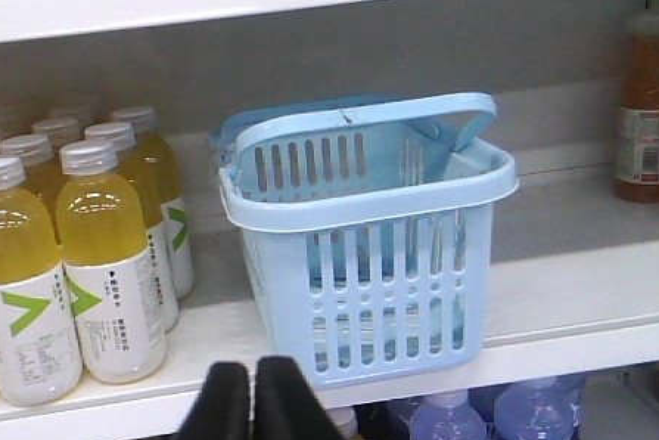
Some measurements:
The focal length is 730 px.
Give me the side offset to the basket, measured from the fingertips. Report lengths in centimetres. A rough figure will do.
right: 8 cm
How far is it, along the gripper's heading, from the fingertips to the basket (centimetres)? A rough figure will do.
roughly 33 cm
